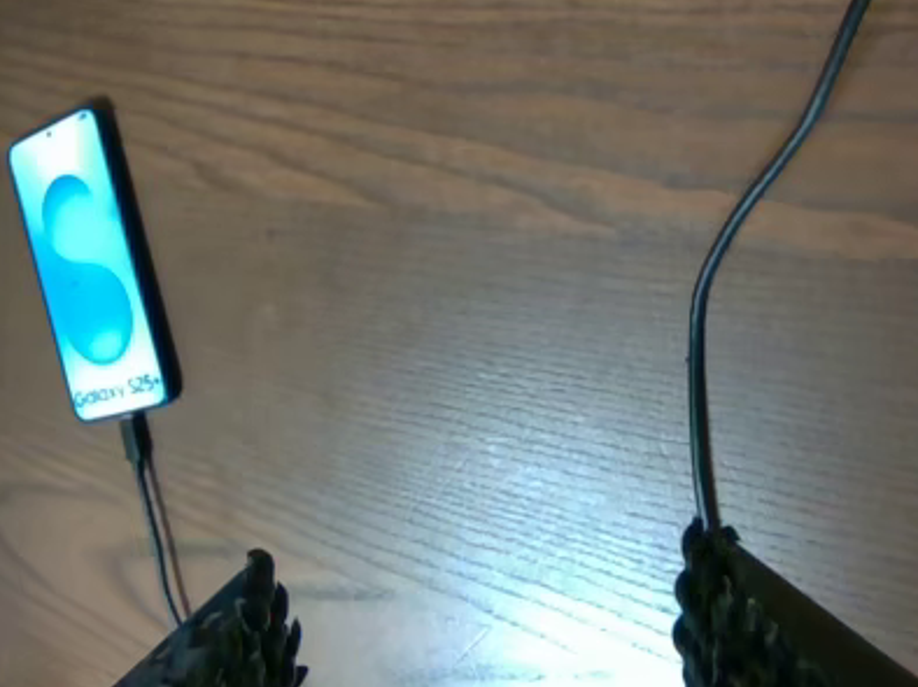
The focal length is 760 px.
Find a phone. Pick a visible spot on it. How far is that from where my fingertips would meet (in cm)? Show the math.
Where the fingertips would meet: pixel (457, 616), depth ≈ 9.5 cm
Phone: pixel (71, 171), depth ≈ 39.1 cm
Forward = object depth − fingertip depth = 39.1 − 9.5 = 29.6 cm
Right of the fingertips ≈ -20.1 cm
Down from the fingertips ≈ -12.2 cm
Total distance = √(forward² + right² + down²) = √(29.6² + (-20.1)² + (-12.2)²) = 37.8 cm
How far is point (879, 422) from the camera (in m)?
0.27
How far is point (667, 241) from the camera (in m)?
0.29
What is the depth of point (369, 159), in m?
0.33
